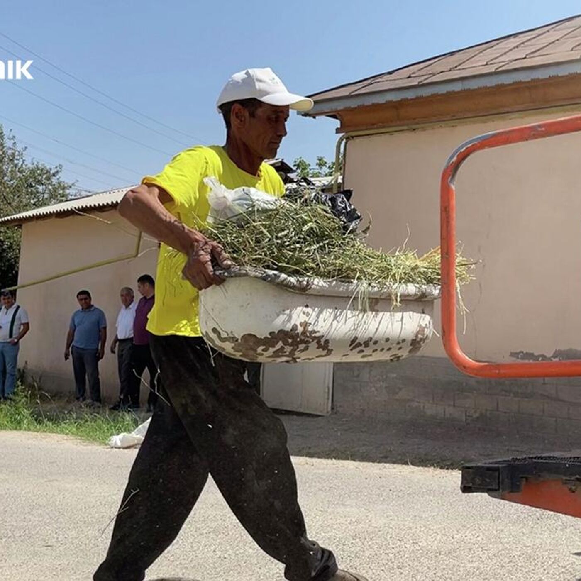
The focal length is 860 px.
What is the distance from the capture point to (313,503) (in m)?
5.33

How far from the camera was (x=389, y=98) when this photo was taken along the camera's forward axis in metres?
8.95

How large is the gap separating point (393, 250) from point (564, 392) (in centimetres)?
527

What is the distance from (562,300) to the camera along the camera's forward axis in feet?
25.9

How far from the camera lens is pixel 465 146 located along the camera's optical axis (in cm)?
237

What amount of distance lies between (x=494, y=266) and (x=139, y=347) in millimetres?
5049

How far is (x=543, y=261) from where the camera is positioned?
804cm

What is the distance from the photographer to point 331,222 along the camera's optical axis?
2.66 m

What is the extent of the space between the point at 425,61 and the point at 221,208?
25.8 feet

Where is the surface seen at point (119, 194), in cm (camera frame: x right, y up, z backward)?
(-305, 172, -1534)

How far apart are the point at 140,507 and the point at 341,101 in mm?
7012

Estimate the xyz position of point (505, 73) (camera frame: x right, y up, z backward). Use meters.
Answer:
(2.01, 2.03, -8.06)

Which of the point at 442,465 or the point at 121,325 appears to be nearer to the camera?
the point at 442,465

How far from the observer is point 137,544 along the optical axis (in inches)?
118

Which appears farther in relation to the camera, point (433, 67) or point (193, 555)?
point (433, 67)

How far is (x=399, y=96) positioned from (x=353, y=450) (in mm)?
3629

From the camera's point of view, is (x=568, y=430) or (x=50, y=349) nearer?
(x=568, y=430)

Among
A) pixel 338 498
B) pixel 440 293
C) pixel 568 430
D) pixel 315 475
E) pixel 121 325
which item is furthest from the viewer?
pixel 121 325

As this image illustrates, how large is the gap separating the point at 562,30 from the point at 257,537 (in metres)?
8.16

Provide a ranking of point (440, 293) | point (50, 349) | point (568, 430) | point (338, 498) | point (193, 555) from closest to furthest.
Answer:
point (440, 293) < point (193, 555) < point (338, 498) < point (568, 430) < point (50, 349)

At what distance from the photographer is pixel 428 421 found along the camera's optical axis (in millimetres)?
8844

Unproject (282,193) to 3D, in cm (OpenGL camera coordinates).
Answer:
(-3, 36, -319)

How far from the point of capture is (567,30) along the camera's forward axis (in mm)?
9266
